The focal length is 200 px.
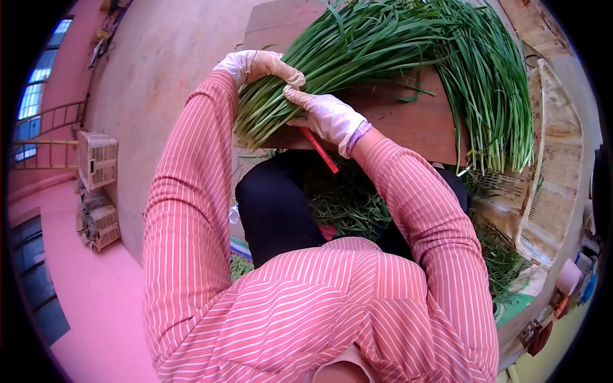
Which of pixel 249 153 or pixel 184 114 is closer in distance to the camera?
pixel 184 114

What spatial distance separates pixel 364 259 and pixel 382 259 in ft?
0.08

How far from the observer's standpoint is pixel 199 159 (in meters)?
0.22

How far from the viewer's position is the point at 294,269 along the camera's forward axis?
0.21 metres

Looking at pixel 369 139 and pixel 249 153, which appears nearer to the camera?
pixel 369 139

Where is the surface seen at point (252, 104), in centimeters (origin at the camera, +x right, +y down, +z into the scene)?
(-9.6, -15.4, 30.1)

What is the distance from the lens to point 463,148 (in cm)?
31.0

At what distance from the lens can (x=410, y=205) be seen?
0.753 feet

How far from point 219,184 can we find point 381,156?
21.8cm

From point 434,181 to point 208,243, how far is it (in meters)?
0.29

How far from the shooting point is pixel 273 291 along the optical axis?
18.2 cm

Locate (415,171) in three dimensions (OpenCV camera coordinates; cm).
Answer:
(13.7, -3.0, 22.4)

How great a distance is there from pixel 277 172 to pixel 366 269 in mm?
212

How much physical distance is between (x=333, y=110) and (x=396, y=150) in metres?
0.10

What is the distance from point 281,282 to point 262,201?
0.17 m

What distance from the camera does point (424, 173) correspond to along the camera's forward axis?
22.1cm

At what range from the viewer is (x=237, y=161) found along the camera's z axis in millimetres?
816

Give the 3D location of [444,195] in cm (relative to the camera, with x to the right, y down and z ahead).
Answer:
(17.2, 0.1, 20.5)

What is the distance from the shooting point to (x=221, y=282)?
19.2 centimetres

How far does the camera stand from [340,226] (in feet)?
2.16
